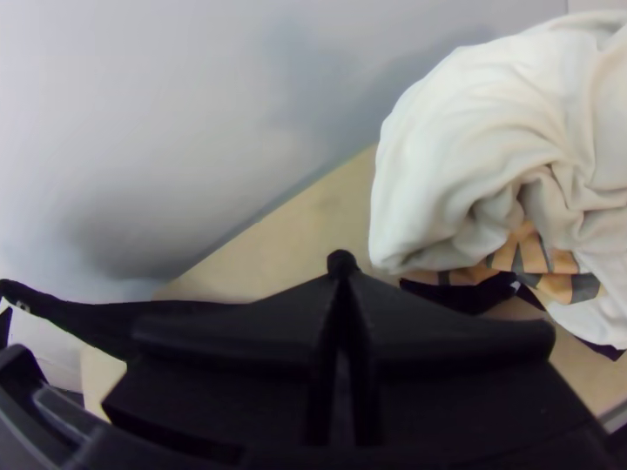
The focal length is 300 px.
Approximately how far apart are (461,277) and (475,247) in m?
0.057

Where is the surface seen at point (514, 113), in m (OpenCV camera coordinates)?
(0.092, -0.054, 0.107)

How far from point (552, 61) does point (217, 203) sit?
435 millimetres

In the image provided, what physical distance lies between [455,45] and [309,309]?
1.439ft

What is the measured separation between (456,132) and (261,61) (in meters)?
0.259

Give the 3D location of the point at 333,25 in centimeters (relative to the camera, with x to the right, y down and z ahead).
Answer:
(1.7, -23.6, 27.9)

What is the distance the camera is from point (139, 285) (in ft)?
1.736

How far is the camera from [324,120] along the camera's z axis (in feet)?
1.251

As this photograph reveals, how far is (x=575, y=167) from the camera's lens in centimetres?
9.5

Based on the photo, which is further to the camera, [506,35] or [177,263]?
[177,263]

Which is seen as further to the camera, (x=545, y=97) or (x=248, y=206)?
(x=248, y=206)

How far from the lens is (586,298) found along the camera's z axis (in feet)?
0.377

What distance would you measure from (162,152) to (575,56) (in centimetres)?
42.0

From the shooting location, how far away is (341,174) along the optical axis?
373mm

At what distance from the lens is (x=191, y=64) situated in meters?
0.271

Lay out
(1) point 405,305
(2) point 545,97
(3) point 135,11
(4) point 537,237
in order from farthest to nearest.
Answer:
(3) point 135,11
(4) point 537,237
(2) point 545,97
(1) point 405,305

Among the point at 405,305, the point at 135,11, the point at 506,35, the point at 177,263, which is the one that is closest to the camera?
the point at 405,305

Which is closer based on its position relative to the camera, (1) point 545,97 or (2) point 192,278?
(1) point 545,97

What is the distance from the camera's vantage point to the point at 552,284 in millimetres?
128

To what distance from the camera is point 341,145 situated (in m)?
0.422

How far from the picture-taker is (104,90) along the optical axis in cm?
25.1

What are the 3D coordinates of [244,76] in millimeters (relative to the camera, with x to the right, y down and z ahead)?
(-84, -178, 302)

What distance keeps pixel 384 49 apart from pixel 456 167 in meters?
0.283
